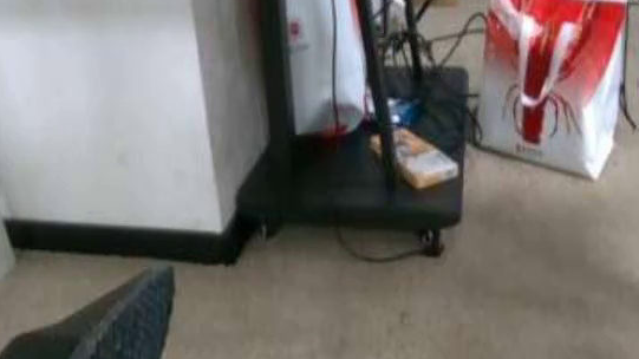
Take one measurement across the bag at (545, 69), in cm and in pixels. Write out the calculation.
Real size ≈ 29.0 cm
Opposite edges: (484, 62), (621, 78)
Apparent size = √((621 − 484)² + (78 − 62)²) = 138 px
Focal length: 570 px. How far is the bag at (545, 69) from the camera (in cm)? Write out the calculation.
Distance from the camera = focal length × real size / apparent size = 570 × 29.0 / 138 = 119.8 cm
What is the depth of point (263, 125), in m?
1.192
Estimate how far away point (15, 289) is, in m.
1.024
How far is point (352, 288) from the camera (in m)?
0.979
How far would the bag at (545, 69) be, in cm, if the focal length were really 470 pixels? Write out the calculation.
Distance from the camera = focal length × real size / apparent size = 470 × 29.0 / 138 = 98.8 cm
